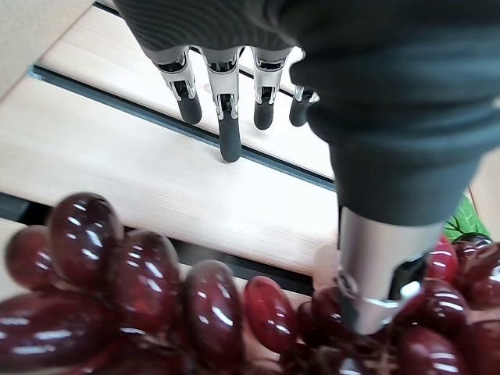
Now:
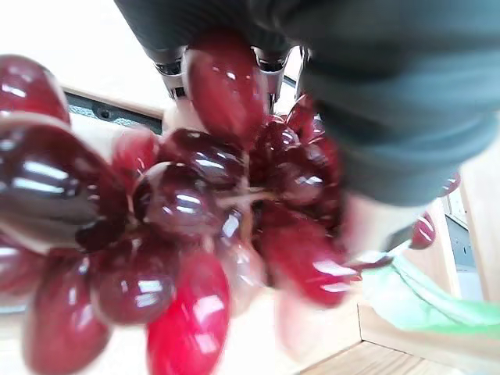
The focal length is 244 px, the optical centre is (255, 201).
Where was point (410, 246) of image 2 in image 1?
out of view
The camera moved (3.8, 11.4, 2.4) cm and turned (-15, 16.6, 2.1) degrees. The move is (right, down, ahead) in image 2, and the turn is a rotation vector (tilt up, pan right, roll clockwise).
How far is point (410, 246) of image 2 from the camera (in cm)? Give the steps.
Match in image 1: out of view, so can't triangulate
Depth by eye ≈ 10.7 cm
